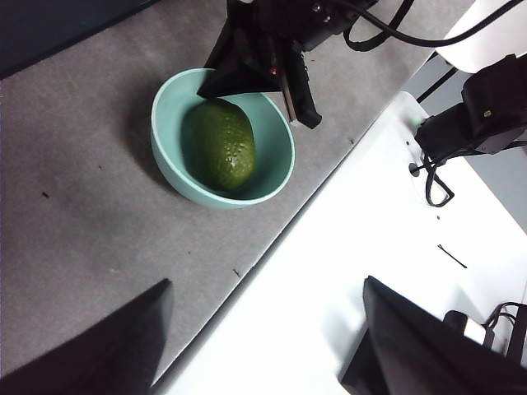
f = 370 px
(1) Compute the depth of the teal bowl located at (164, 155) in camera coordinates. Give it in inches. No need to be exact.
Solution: approximately 11 inches
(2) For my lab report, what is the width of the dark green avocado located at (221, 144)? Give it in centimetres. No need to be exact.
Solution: approximately 5 centimetres
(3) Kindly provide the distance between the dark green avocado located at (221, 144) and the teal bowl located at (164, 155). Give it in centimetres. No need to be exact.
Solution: approximately 5 centimetres
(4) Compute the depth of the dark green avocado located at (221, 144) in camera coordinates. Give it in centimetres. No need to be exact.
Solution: approximately 29 centimetres
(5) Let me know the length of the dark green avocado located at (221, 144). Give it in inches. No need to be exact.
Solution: approximately 3 inches
